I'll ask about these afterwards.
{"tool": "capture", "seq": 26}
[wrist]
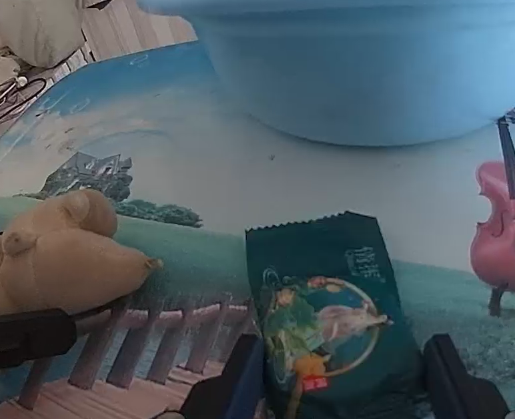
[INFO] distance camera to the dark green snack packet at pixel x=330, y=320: 12.4 cm
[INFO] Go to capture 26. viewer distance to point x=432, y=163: 17.8 cm
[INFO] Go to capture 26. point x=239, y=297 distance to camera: 15.3 cm
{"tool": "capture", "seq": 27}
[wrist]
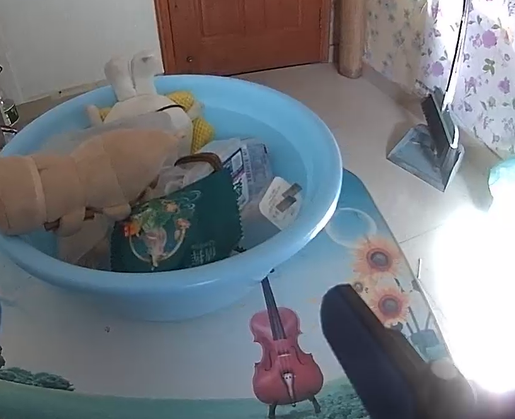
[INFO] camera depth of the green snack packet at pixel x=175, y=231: 20.7 cm
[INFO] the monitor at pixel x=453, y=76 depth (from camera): 116.6 cm
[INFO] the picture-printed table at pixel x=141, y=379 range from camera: 22.8 cm
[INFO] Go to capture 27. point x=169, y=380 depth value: 23.0 cm
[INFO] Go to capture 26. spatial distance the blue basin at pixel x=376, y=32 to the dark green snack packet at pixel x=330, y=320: 9.6 cm
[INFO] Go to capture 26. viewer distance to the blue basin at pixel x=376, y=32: 12.5 cm
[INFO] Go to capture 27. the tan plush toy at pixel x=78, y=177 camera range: 19.4 cm
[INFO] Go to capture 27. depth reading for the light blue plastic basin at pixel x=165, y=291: 17.3 cm
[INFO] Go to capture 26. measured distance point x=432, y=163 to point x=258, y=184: 8.3 cm
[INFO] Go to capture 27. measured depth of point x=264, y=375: 23.8 cm
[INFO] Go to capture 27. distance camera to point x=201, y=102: 33.8 cm
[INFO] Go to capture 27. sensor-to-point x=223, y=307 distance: 27.6 cm
